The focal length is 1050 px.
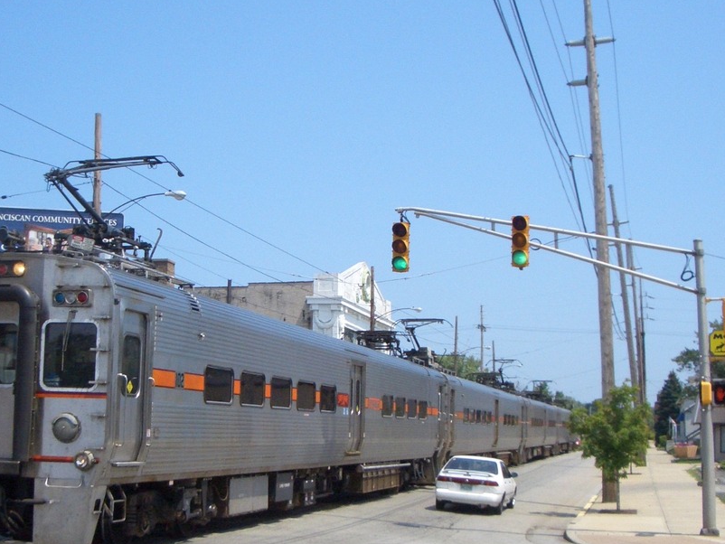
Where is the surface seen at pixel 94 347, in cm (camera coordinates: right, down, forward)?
(-314, 88, 1216)

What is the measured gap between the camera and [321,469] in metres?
22.1

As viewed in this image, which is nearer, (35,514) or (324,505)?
(35,514)

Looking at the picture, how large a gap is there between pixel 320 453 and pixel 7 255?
32.9 ft

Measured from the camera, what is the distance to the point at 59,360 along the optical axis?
1218 cm

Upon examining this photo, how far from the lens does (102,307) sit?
12.3 m

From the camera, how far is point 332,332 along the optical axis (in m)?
57.2

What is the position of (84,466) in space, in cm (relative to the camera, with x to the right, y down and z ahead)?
(-314, 220, 1175)

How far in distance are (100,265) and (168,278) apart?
7.95ft

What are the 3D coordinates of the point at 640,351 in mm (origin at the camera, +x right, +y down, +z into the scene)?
(13455, 3839, 52044)

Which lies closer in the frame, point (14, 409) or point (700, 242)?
point (14, 409)

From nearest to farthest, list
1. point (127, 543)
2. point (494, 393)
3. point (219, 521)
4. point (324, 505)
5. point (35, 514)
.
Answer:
point (35, 514) → point (127, 543) → point (219, 521) → point (324, 505) → point (494, 393)

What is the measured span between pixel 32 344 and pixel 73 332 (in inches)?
19.2

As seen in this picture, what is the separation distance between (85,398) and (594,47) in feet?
64.5

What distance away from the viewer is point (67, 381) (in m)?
12.1

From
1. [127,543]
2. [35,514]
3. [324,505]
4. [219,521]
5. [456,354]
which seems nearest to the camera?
[35,514]

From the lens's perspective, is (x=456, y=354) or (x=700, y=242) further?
(x=456, y=354)

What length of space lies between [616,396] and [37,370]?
17.9 m

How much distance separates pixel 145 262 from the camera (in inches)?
593

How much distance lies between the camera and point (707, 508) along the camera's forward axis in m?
20.8

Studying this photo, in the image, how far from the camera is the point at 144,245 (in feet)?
50.5

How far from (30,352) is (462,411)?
84.0ft

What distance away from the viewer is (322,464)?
2135cm
